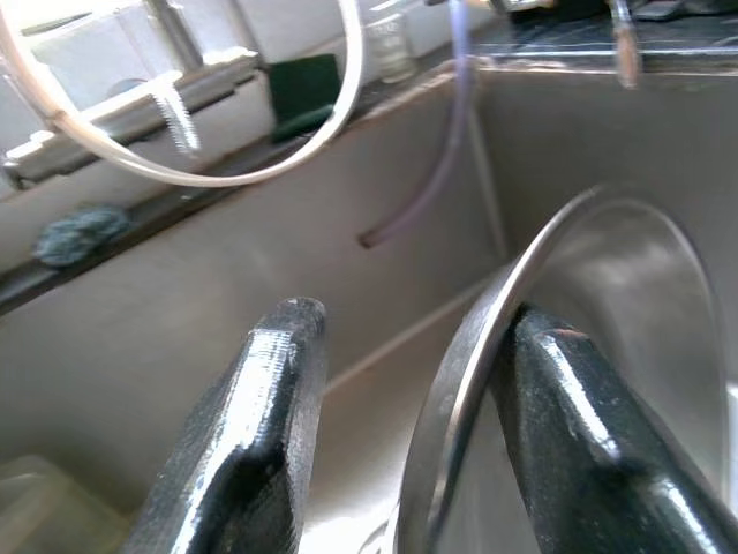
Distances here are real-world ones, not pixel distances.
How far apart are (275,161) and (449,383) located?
308 mm

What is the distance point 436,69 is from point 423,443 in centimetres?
38.2

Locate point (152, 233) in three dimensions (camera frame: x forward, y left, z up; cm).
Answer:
(33.7, 16.3, 3.1)

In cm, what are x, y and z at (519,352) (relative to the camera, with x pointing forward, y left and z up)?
(8.1, -2.6, -1.3)

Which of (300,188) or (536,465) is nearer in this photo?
(536,465)

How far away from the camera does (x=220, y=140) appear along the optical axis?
0.38 meters

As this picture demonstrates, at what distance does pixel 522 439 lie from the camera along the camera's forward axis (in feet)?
0.26

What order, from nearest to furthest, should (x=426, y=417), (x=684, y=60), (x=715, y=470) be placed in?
(x=426, y=417)
(x=715, y=470)
(x=684, y=60)

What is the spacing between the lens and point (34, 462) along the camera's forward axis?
0.34m

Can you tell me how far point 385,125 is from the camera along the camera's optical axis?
1.278 feet

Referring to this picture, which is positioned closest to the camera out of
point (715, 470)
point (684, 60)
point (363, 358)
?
point (715, 470)

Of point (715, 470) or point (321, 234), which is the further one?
point (321, 234)

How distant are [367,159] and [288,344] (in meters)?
0.34

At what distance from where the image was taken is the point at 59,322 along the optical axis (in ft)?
1.09

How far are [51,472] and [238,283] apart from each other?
19.1 cm

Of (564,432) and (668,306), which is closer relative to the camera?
(564,432)

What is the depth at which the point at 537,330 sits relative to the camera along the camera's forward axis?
78 millimetres

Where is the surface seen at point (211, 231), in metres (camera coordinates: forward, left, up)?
(0.358, 0.126, 0.035)

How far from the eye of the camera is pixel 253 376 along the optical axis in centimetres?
6.6

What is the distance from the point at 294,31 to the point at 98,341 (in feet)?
0.95

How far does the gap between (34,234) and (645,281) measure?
0.39m

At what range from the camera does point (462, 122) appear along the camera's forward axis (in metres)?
0.41

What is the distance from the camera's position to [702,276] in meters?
0.17
